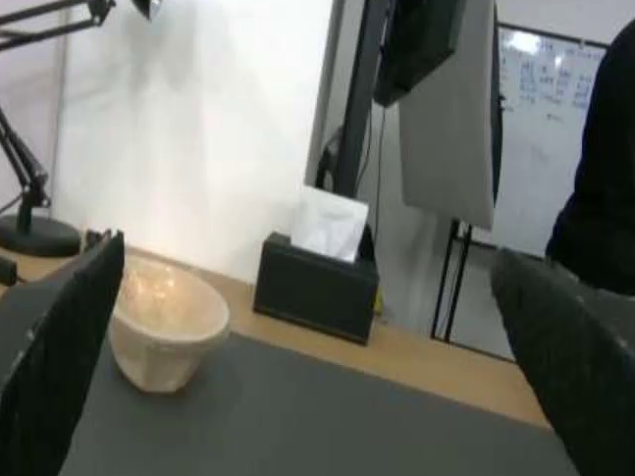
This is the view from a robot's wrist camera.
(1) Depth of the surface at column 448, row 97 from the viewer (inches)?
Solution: 76.0 in
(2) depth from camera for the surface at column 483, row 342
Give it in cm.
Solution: 296.1 cm
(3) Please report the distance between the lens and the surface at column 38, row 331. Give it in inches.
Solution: 3.3 in
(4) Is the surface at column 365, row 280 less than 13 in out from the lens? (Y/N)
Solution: N
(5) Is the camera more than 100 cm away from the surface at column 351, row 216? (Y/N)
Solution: N
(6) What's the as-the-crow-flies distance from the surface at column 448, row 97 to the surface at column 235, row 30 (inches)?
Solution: 47.8 in
